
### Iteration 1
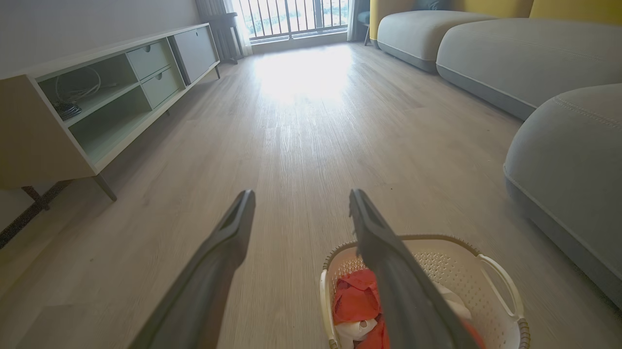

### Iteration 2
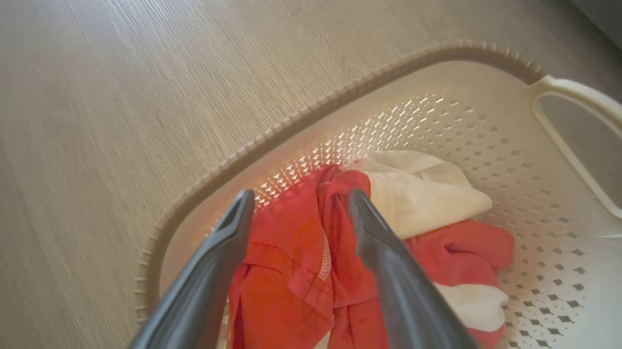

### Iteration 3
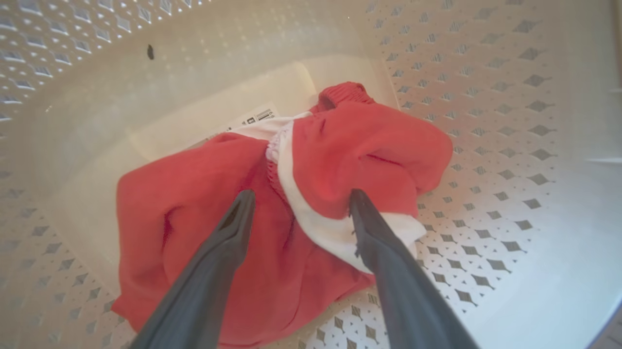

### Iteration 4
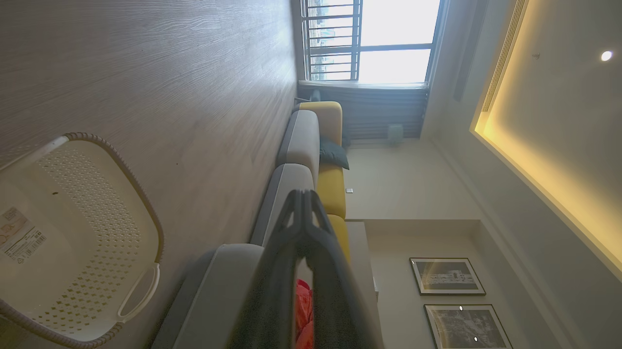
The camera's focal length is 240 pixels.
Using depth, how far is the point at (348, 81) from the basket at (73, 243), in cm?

Roughly 413 centimeters in a straight line.

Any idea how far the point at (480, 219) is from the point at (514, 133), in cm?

Looks like 118 centimeters.

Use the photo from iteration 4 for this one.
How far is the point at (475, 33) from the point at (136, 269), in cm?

They're about 453 centimeters apart.

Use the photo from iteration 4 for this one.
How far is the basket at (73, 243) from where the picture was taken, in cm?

The camera is 44 centimeters from the basket at (73, 243).

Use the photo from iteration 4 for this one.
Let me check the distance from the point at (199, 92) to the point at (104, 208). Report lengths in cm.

The distance is about 61 centimeters.

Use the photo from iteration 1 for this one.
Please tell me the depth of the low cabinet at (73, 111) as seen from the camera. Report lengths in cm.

Somewhere near 85 centimeters.

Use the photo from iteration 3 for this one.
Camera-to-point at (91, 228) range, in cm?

Depth: 15 centimeters.

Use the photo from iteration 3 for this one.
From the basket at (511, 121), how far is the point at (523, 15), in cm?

It comes to 5 centimeters.

